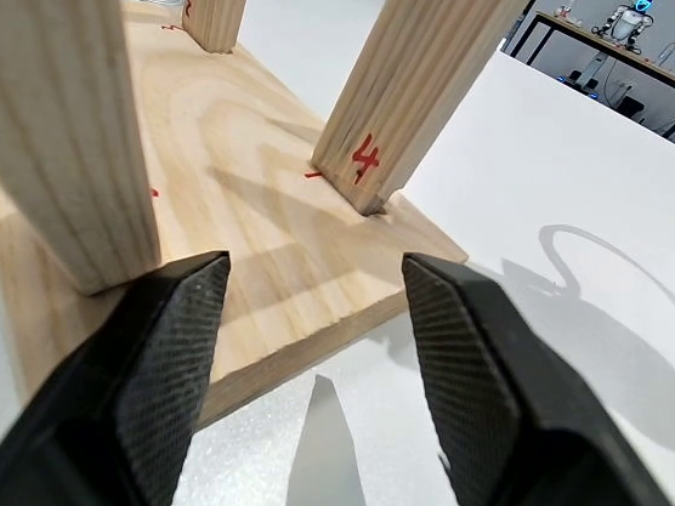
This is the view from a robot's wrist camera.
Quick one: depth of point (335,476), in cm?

10.3cm

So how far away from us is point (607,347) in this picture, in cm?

19.8cm

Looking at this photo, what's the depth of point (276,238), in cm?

13.0cm

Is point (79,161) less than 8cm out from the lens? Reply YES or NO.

YES

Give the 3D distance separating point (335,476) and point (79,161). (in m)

0.099m

